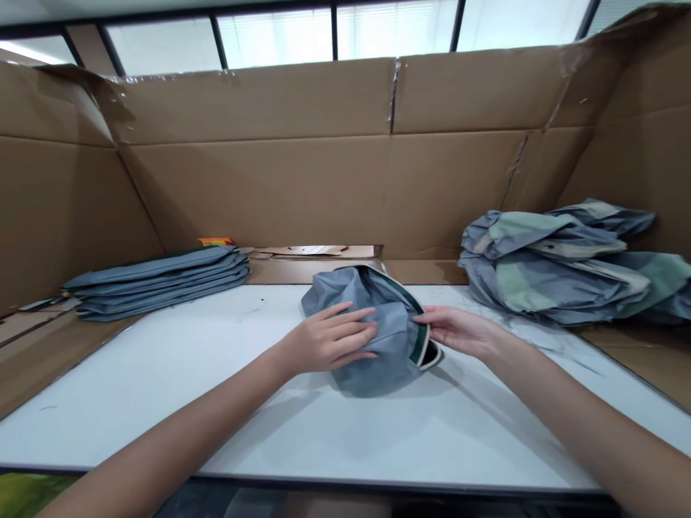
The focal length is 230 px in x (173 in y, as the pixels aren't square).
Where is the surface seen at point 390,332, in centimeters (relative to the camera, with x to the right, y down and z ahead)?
(5.1, 11.3, 26.4)

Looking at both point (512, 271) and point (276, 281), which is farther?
point (276, 281)

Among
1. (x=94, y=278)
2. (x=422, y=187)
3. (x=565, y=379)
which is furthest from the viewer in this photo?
(x=422, y=187)

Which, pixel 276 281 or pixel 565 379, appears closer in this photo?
pixel 565 379

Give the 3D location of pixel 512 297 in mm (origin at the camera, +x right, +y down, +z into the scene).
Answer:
(313, 96, 444)

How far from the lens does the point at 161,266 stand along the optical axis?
0.470 m

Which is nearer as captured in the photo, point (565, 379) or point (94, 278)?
point (565, 379)

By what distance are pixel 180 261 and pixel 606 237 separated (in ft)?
2.710

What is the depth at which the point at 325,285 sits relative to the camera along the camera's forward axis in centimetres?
40.7

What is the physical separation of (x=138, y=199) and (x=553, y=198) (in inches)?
44.84

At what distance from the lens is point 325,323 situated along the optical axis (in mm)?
263

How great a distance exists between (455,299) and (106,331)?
0.700 metres

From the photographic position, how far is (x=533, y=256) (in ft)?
1.675

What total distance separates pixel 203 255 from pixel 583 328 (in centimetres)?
76.8

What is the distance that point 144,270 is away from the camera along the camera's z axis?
1.505ft

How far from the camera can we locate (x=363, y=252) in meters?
0.756

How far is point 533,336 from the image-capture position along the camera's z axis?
0.399 meters

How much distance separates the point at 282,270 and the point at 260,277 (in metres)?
0.070

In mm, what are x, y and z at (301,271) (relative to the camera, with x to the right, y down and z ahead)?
(-132, 51, 664)

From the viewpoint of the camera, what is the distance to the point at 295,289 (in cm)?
56.5

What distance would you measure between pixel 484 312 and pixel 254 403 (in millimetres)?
441

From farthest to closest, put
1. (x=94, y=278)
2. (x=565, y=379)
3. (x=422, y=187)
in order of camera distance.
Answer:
(x=422, y=187)
(x=94, y=278)
(x=565, y=379)

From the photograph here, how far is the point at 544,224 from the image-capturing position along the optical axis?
43.4 centimetres
